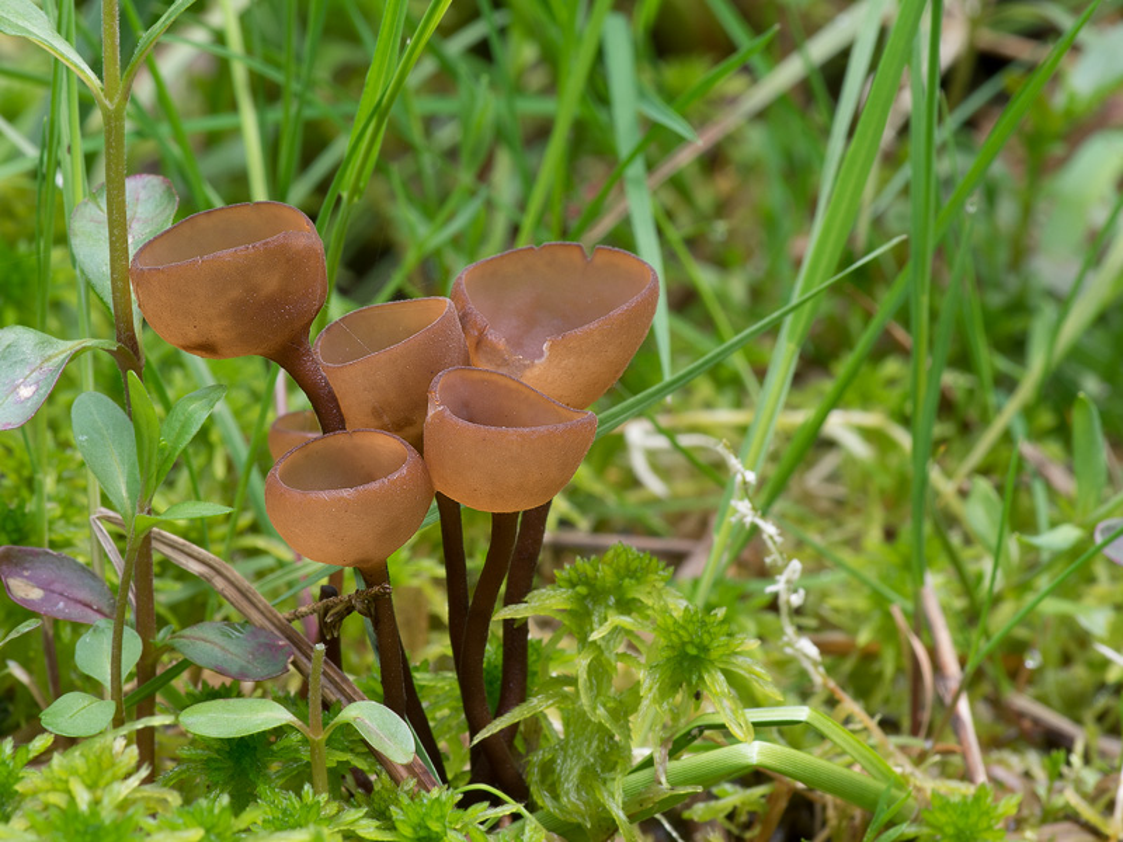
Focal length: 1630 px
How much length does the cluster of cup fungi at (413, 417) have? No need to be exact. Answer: 0.05 metres
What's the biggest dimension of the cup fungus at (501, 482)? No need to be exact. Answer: 0.03 metres
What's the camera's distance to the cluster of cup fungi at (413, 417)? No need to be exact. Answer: 0.12 metres
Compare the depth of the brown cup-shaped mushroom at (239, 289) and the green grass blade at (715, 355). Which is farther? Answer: The green grass blade
